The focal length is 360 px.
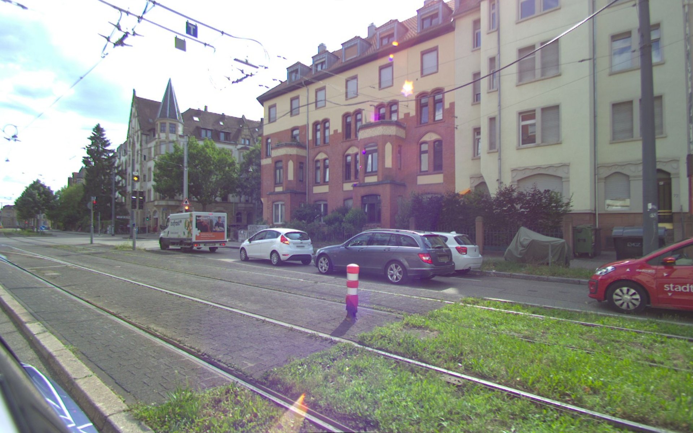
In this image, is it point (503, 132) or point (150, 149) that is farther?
point (150, 149)

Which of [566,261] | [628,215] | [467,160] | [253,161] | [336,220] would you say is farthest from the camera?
[253,161]

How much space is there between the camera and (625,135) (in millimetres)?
18043

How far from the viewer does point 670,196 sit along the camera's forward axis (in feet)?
57.1

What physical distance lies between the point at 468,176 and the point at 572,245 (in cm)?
1133

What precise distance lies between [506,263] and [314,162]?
74.6 ft

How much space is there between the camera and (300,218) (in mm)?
30257

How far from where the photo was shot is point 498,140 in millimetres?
20397

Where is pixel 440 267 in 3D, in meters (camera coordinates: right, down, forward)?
(2.53, 1.29, 9.17)

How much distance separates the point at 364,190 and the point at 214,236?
434 inches

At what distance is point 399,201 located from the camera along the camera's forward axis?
2219 cm

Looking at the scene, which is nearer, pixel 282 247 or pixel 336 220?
pixel 282 247

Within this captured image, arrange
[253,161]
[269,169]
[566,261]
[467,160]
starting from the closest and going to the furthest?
[566,261] < [467,160] < [269,169] < [253,161]

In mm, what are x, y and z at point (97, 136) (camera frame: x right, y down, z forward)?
(-46698, -14558, 68961)

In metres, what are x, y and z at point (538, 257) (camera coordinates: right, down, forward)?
(6.83, 1.43, 12.49)

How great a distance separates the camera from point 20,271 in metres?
10.8

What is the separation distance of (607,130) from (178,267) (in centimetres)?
2083

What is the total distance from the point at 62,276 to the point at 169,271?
2.60 metres

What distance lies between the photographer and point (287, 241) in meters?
13.7

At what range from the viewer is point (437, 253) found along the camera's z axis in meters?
9.45

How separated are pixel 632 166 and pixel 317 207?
67.3ft

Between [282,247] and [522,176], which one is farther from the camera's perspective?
[522,176]

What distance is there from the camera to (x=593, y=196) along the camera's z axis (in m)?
18.1
